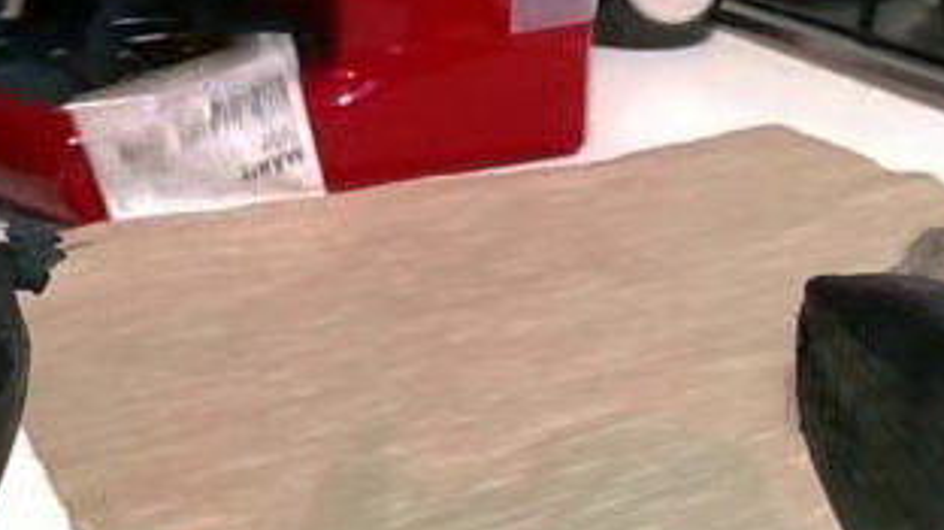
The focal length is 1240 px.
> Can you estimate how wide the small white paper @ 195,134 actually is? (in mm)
49 millimeters
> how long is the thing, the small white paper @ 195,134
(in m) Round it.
0.07 meters
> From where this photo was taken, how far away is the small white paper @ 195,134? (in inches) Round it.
16 inches
